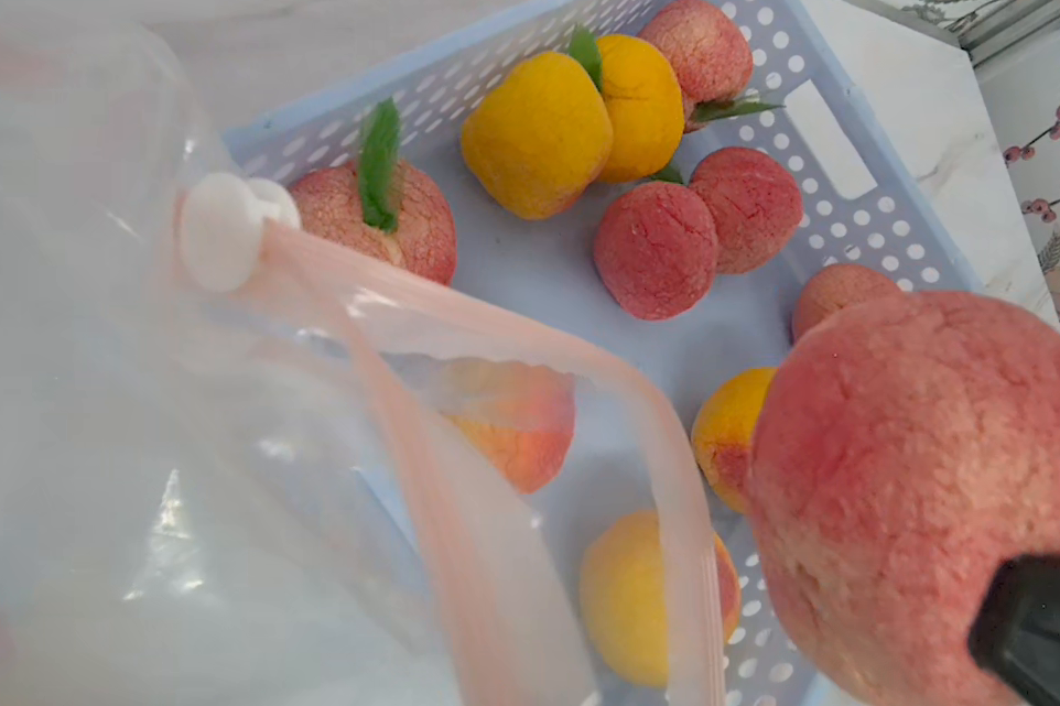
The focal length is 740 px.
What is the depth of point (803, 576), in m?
0.115
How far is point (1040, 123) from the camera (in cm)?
72.0
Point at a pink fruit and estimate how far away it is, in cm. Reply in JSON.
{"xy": [954, 448], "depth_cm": 10.3}
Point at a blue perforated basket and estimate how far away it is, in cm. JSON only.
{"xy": [866, 209], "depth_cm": 41.2}
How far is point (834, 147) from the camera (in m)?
0.424
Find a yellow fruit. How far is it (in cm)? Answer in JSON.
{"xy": [536, 137], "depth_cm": 29.9}
